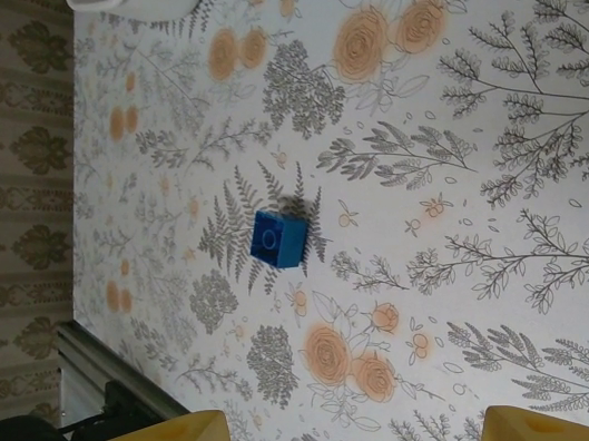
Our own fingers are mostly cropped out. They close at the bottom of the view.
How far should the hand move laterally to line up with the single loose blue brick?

4.6 cm left

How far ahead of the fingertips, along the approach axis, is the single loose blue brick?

~19.7 cm

